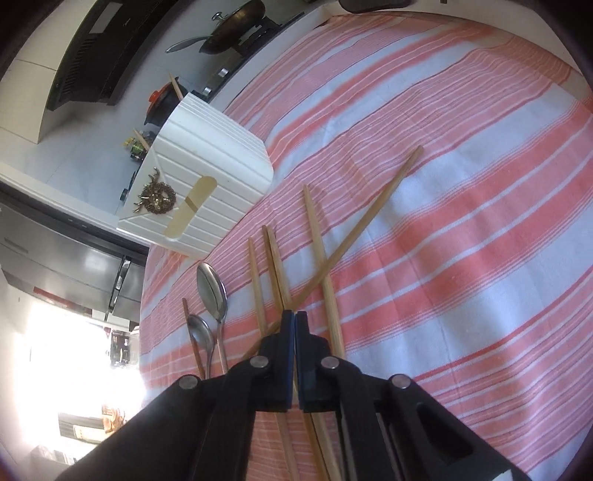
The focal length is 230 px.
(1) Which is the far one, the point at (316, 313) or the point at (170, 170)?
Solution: Comparing the point at (170, 170) and the point at (316, 313), the more distant object is the point at (170, 170).
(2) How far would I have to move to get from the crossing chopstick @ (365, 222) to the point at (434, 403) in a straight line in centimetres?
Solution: A string stretched from the crossing chopstick @ (365, 222) to the point at (434, 403) would measure 10.9 centimeters.
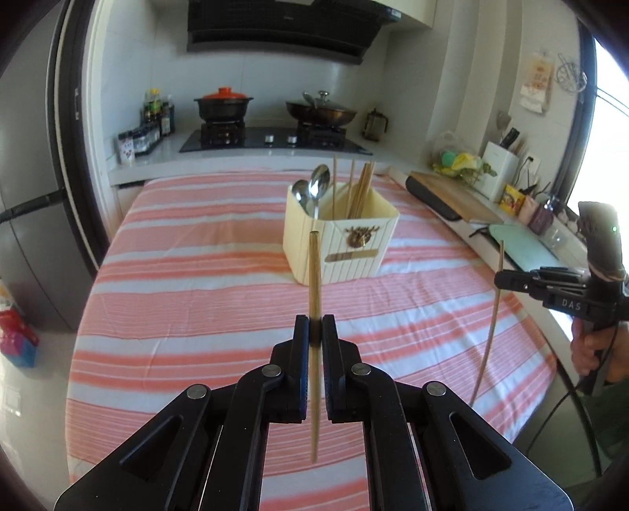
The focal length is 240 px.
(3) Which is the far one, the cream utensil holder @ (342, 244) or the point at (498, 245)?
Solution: Comparing the point at (498, 245) and the cream utensil holder @ (342, 244), the more distant object is the point at (498, 245).
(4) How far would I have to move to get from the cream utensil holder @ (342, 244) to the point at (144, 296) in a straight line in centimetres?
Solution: A string stretched from the cream utensil holder @ (342, 244) to the point at (144, 296) would measure 32.1 centimeters.
